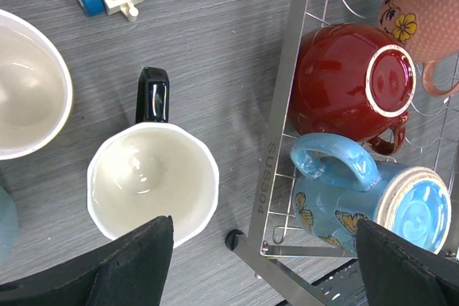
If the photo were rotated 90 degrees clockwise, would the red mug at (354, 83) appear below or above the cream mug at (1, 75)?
Below
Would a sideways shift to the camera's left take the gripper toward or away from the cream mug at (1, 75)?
Toward
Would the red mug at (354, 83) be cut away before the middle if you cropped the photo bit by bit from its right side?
Yes
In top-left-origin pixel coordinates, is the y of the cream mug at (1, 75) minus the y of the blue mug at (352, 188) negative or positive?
Negative
